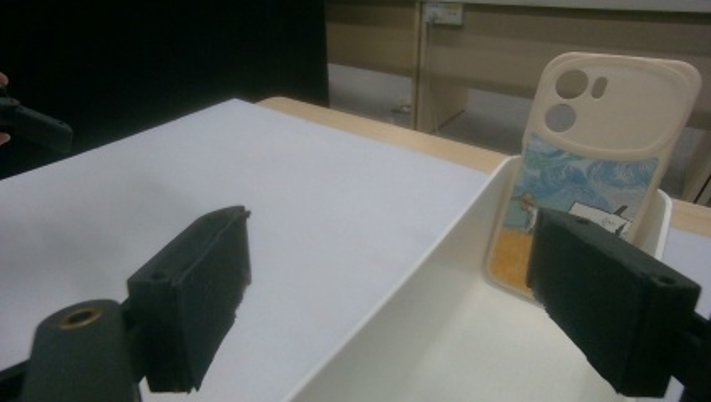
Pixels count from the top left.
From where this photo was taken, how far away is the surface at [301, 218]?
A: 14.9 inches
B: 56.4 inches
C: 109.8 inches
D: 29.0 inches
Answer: A
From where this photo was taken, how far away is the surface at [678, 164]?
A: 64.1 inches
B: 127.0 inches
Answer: A
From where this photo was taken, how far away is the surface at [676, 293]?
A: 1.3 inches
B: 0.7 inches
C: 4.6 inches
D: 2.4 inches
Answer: D
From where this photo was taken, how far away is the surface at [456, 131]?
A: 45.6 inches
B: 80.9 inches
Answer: B
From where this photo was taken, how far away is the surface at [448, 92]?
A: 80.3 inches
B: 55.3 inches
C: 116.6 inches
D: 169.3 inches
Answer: A
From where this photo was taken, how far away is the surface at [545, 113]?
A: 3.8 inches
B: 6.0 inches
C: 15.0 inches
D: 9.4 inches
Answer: D
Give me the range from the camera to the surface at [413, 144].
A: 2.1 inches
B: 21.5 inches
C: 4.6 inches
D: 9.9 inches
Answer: B
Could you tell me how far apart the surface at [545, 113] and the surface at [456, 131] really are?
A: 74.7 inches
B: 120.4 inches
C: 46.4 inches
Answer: A
